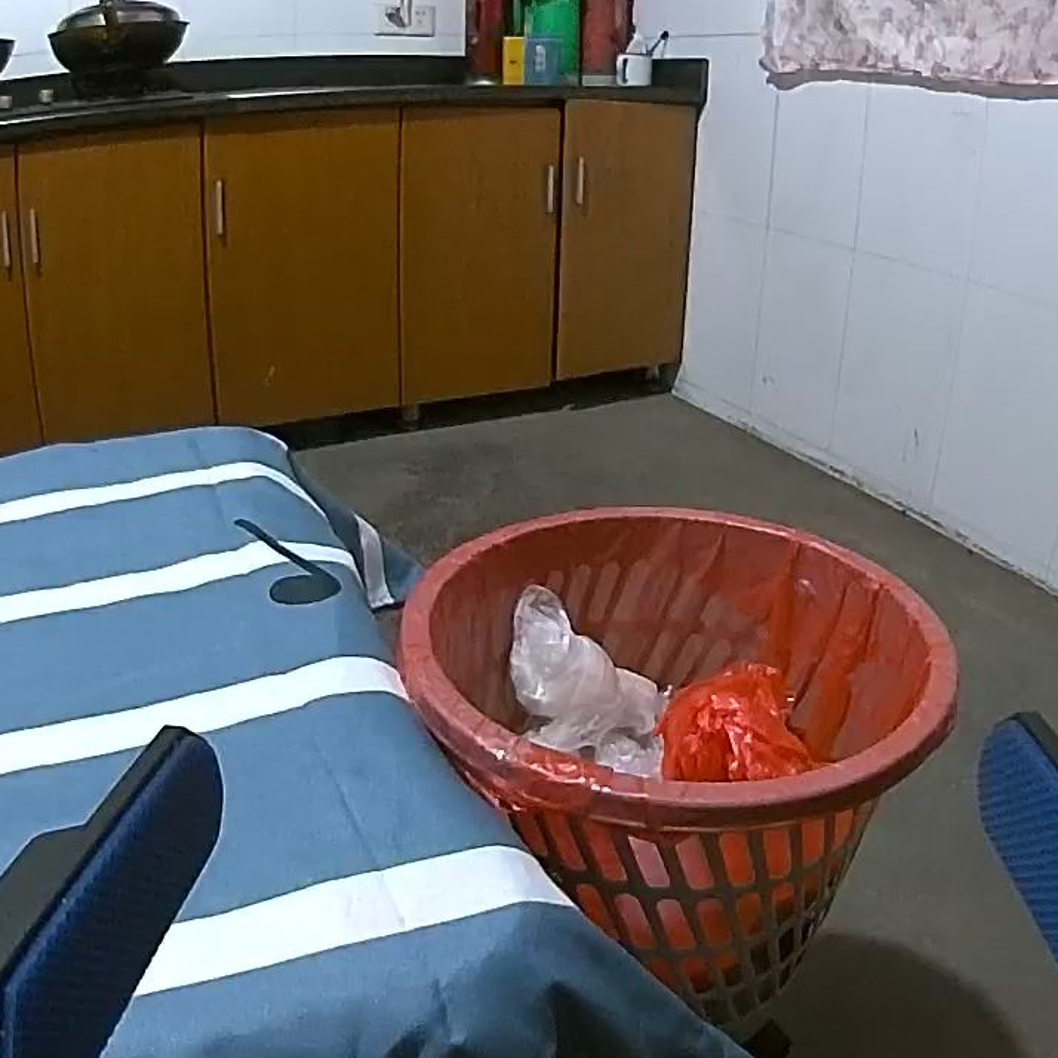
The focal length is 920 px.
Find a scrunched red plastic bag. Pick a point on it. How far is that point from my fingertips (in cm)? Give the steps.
Where the fingertips would meet: at (611, 719), depth ≈ 12.9 cm
Scrunched red plastic bag: at (723, 723), depth ≈ 43.9 cm
Forward = object depth - fingertip depth = 43.9 - 12.9 = 31.0 cm
Right of the fingertips ≈ 5.8 cm
Down from the fingertips ≈ 9.1 cm
Straight-line distance = √(forward² + right² + down²) = √(31.0² + 5.8² + 9.1²) = 32.8 cm
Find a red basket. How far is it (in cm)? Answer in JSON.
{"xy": [707, 877], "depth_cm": 37.2}
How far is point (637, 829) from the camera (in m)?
0.347
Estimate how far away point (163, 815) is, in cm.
9.0
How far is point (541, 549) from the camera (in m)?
0.557
